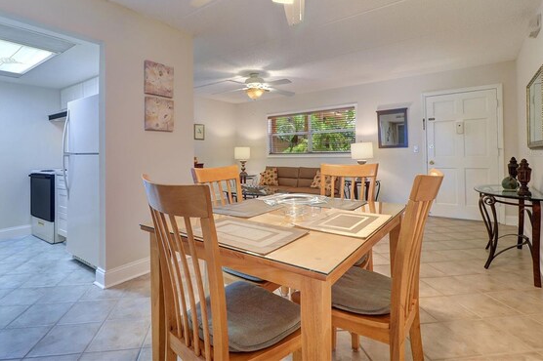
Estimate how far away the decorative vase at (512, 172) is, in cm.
262.5
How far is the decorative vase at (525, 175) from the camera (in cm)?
225.2
